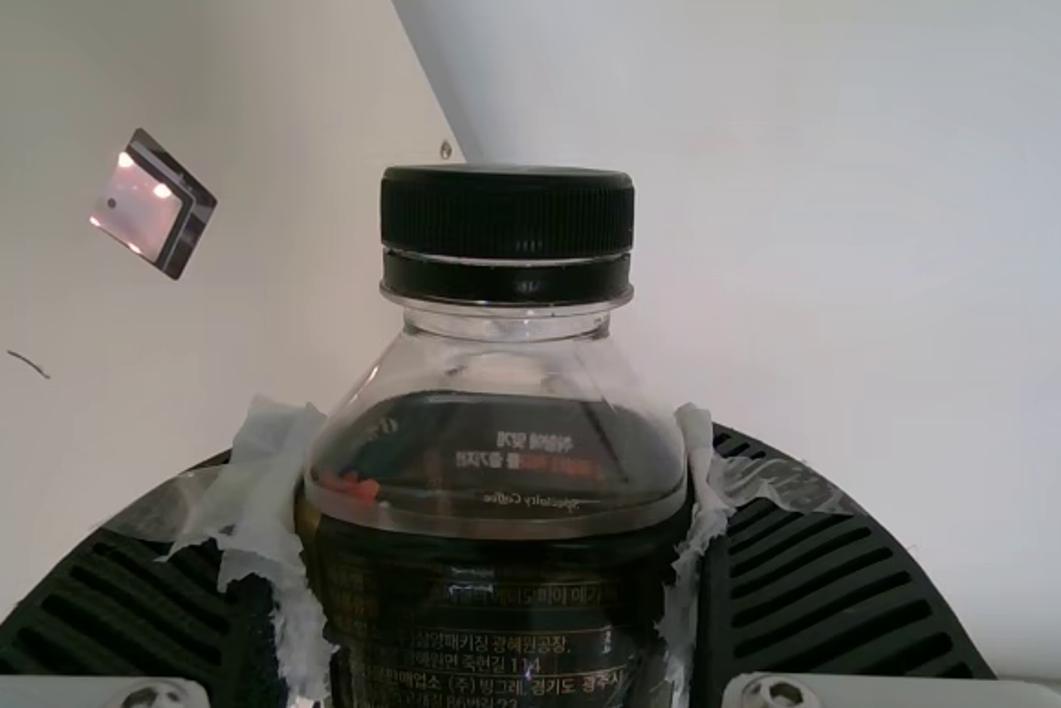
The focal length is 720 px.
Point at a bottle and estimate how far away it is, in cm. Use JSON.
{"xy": [493, 505], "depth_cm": 9.0}
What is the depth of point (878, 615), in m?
0.081
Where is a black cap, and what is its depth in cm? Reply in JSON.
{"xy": [517, 221], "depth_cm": 9.3}
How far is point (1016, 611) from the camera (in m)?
1.128
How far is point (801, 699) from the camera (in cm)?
6.6
